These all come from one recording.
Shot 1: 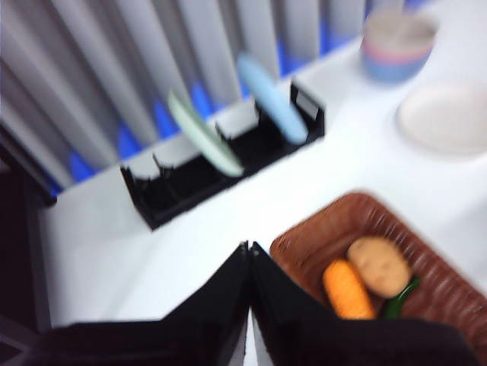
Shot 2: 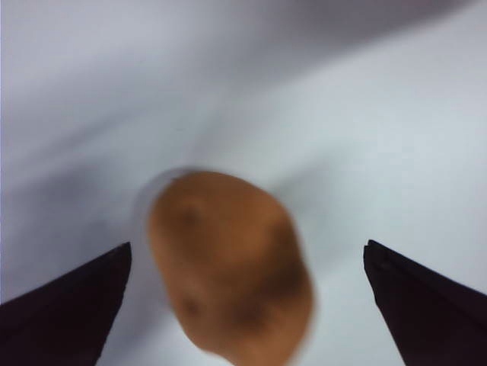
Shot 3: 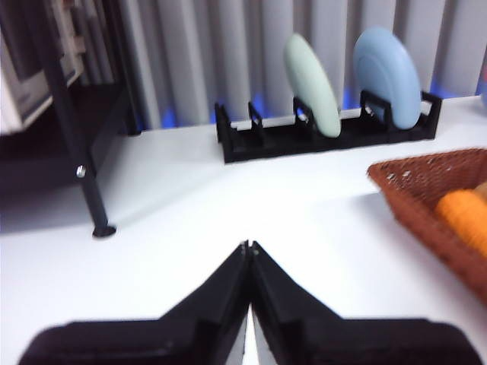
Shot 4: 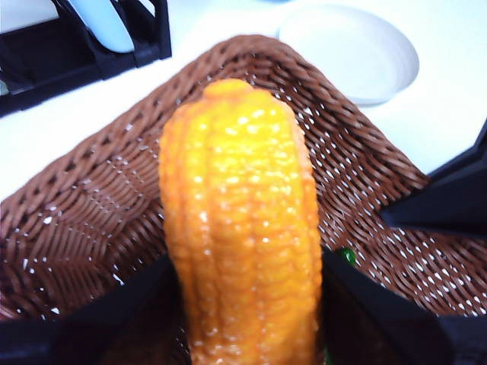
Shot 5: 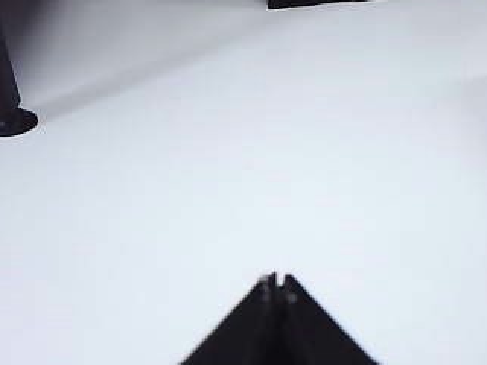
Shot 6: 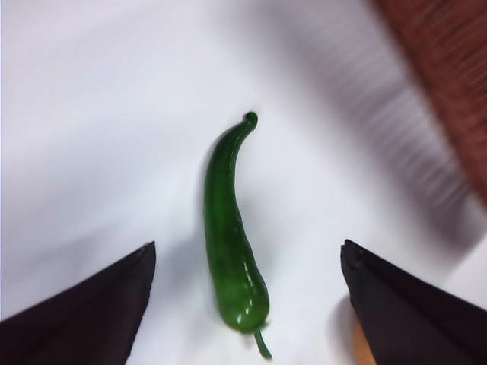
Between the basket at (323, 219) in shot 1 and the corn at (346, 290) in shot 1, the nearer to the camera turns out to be the corn.
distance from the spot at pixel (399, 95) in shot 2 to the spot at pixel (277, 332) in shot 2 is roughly 16 centimeters
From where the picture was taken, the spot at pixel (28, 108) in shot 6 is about 25 centimeters away.
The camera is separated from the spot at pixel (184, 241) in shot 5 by 32 centimeters.
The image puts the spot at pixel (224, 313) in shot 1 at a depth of 8 centimeters.
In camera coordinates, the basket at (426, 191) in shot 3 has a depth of 45 centimeters.
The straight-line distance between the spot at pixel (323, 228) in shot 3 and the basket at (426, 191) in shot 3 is 15 centimeters.
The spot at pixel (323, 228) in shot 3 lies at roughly 43 centimeters from the camera.
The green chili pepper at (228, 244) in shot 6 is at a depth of 22 centimeters.
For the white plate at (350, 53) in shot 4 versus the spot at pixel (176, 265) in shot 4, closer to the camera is the spot at pixel (176, 265) in shot 4.
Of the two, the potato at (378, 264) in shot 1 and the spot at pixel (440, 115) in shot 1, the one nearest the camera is the potato at (378, 264) in shot 1.
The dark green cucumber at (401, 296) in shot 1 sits 47 centimeters from the camera.
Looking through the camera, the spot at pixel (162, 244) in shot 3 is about 41 centimeters away.
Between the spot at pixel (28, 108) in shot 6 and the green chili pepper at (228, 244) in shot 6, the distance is 17 centimeters.
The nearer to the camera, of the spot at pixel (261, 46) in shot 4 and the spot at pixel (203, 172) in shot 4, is the spot at pixel (203, 172) in shot 4.
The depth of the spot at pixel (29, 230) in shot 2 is 17 centimeters.
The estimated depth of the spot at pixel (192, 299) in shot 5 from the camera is 29 centimeters.
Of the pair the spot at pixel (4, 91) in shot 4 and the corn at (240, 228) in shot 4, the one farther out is the spot at pixel (4, 91) in shot 4.
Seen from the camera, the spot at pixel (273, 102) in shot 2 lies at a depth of 20 centimeters.
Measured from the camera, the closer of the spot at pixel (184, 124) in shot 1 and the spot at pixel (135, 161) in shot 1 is the spot at pixel (184, 124) in shot 1.
